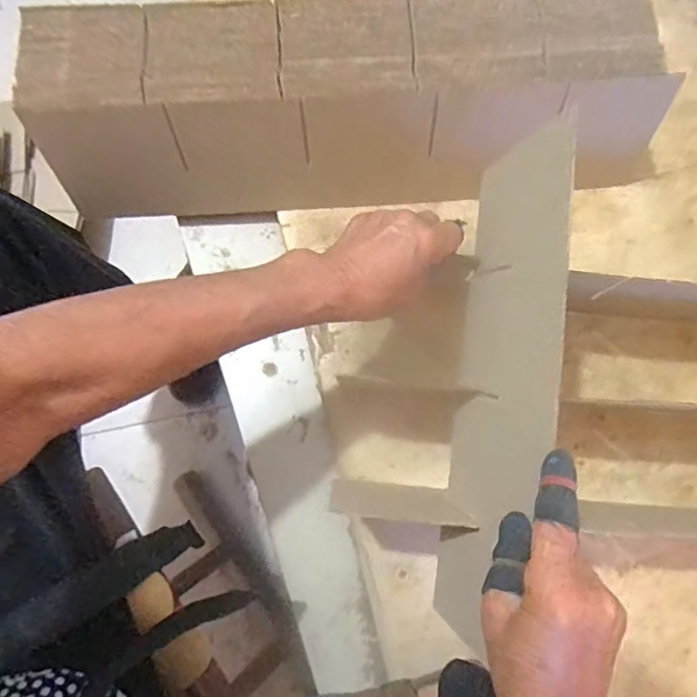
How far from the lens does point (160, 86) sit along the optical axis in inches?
18.44

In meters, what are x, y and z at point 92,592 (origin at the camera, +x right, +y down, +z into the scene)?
(-0.177, 0.169, 0.387)

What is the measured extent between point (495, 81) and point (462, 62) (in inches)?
1.31

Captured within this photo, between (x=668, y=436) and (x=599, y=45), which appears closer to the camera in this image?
(x=599, y=45)

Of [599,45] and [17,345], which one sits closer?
[17,345]

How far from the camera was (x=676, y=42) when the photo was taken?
0.65 metres

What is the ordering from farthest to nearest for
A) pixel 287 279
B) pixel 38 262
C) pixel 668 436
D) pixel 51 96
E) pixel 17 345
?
pixel 668 436 > pixel 51 96 > pixel 38 262 > pixel 287 279 > pixel 17 345

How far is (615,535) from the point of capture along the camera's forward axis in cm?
50.1

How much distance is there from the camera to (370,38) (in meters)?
0.48

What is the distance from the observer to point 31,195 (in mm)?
790

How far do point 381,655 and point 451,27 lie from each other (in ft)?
1.84

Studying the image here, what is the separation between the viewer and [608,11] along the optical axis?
0.49 meters

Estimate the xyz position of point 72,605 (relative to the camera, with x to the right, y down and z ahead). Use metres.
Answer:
(-0.184, 0.171, 0.372)

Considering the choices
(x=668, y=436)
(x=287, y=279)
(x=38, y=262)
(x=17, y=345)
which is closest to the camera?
(x=17, y=345)

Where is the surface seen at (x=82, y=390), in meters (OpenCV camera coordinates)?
(-0.140, 0.022, 0.292)

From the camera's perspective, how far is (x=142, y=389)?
1.049 ft

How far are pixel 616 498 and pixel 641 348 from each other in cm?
16.2

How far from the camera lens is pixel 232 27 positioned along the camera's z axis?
47.9 centimetres

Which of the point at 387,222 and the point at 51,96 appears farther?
the point at 51,96

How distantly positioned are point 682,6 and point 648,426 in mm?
529

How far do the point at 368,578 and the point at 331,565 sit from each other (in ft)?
0.12

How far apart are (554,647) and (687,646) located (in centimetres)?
31.8

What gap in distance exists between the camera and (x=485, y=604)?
304 mm
